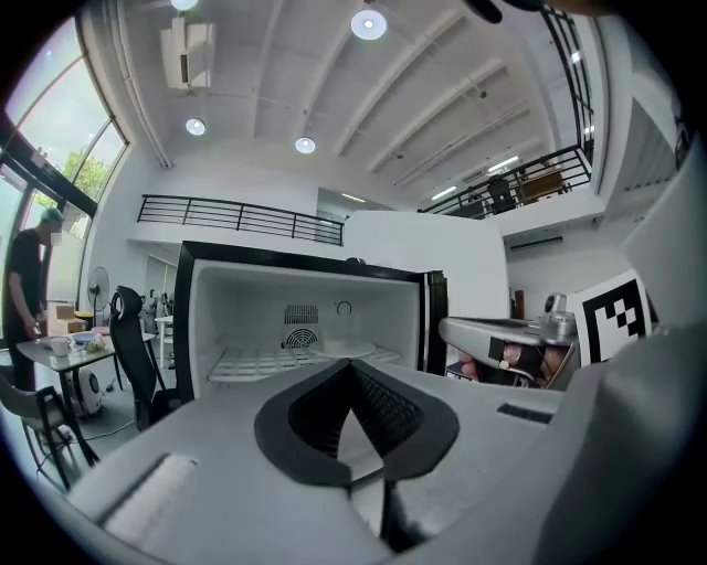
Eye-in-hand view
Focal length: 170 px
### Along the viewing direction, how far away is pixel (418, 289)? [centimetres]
About 33.2 centimetres.

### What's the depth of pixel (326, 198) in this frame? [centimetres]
About 478.9 centimetres.

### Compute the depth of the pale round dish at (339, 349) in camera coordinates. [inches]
About 13.7 inches.

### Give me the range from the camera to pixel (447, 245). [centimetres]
About 210.4 centimetres.

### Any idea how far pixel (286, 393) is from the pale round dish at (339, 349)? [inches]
About 11.8 inches.

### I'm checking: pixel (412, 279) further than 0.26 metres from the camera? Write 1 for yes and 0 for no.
1

